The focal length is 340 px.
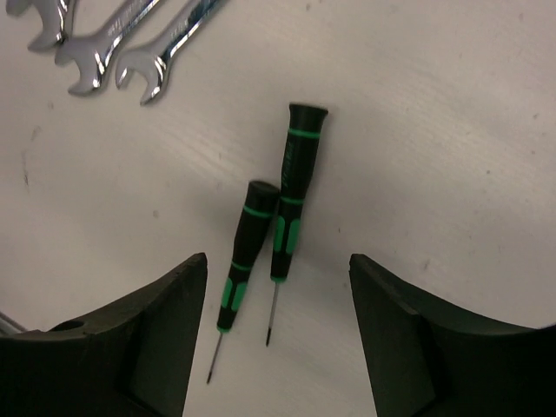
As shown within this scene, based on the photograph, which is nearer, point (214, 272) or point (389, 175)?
point (389, 175)

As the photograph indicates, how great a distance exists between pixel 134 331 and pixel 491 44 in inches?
7.07

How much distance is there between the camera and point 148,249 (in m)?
0.216

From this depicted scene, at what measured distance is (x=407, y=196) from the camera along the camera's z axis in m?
0.175

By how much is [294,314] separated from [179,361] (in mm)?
104

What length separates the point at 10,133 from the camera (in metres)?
0.217

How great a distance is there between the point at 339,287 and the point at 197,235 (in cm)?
8.9

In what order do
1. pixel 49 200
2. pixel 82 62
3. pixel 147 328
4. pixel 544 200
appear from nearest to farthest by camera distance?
pixel 147 328, pixel 544 200, pixel 82 62, pixel 49 200

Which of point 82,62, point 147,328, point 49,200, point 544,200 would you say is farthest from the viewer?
point 49,200

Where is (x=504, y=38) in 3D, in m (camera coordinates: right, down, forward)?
(0.099, -0.077, 0.150)

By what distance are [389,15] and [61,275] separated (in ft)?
0.846

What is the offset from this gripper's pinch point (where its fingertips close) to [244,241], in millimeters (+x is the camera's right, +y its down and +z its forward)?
(-19, -7, 38)

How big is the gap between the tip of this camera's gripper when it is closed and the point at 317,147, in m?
0.062

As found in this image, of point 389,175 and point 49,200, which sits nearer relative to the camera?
point 389,175

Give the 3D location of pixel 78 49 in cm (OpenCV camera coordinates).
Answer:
(-11.6, -9.2, 19.2)

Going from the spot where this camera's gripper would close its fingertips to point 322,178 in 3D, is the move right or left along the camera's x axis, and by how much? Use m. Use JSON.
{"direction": "right", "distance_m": 0.023}

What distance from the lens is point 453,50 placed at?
0.510ft

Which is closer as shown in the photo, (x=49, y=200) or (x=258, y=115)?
(x=258, y=115)

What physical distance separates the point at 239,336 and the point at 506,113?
191 millimetres

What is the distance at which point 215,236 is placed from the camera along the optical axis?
20.3 centimetres

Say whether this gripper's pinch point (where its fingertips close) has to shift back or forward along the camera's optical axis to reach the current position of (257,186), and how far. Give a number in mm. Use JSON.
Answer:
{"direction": "forward", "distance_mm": 31}

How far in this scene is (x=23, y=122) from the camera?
213 millimetres

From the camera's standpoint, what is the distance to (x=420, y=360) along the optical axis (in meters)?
0.077

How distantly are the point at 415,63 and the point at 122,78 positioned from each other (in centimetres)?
15.7

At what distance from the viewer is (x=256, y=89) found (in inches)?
7.01

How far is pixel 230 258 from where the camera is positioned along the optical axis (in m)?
0.205

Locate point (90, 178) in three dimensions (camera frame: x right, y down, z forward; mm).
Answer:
(-120, -20, 212)
